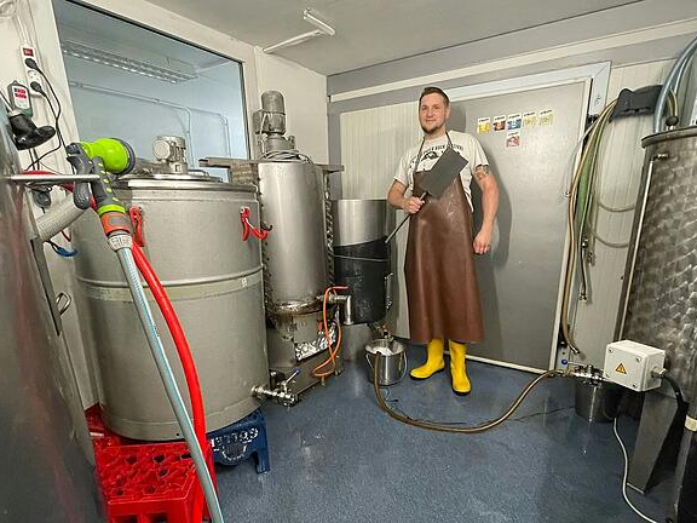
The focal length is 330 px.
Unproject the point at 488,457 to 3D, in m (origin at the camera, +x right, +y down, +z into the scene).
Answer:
(0.58, 0.80, 1.35)

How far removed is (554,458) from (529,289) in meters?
0.96

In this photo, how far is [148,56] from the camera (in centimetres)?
201

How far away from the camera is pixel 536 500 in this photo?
3.76ft

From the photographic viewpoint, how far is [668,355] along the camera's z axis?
1017mm

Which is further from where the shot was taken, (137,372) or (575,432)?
(575,432)

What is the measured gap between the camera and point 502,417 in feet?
5.13

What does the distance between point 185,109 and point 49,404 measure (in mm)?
2565

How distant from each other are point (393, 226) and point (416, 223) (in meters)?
0.52

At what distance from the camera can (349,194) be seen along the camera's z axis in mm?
2570

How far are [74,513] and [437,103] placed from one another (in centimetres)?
194

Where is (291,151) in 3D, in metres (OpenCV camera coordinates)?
(-0.29, -0.56, 1.68)

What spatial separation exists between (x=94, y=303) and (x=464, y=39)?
226 centimetres

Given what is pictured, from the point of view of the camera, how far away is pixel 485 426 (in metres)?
1.51

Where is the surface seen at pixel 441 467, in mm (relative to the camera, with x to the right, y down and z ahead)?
(368, 815, 1304)

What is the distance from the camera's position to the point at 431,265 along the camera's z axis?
1.82m

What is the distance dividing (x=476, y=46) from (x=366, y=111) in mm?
784

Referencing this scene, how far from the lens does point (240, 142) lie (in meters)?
2.19

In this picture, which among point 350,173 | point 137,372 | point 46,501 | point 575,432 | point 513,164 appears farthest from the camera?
point 350,173

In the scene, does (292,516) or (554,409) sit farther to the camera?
(554,409)

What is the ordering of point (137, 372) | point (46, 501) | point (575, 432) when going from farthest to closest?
point (575, 432), point (137, 372), point (46, 501)

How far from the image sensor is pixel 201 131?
99.4 inches

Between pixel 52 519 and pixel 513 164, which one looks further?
pixel 513 164
